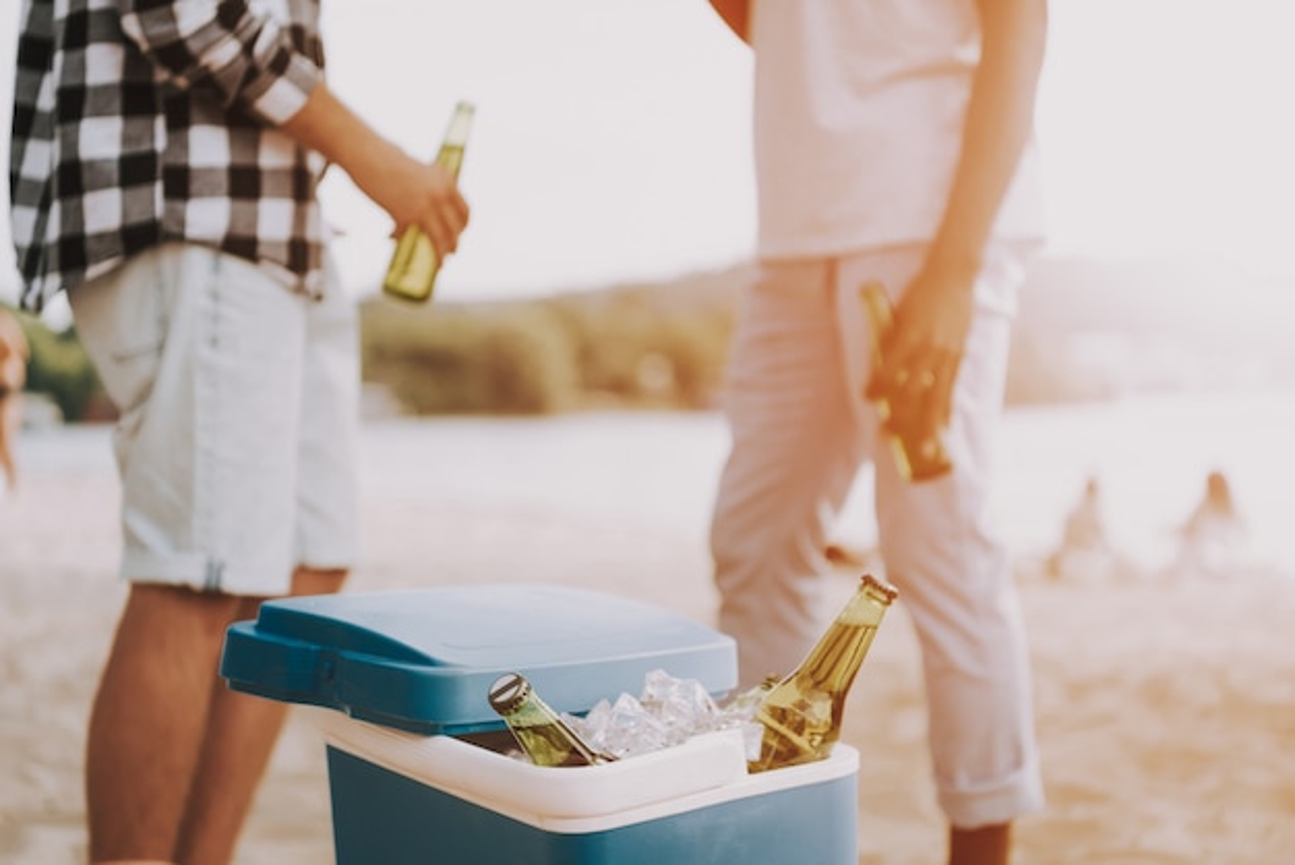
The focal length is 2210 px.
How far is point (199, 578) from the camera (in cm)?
220.9
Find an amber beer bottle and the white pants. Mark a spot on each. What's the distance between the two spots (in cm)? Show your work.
Amber beer bottle: at (412, 241), depth ≈ 236.5 cm
White pants: at (915, 520), depth ≈ 239.3 cm
Difference across the image ≈ 61.8 cm
Depth difference = 239.3 - 236.5 = 2.8 cm
Distance = √(difference across the image² + depth difference²) = √(61.8² + 2.8²) = 61.9 cm
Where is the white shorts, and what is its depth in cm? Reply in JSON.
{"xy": [226, 419], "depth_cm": 222.5}
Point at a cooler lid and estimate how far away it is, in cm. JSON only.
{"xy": [464, 650], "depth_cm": 192.1}
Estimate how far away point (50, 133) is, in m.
2.290
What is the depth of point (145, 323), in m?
2.229
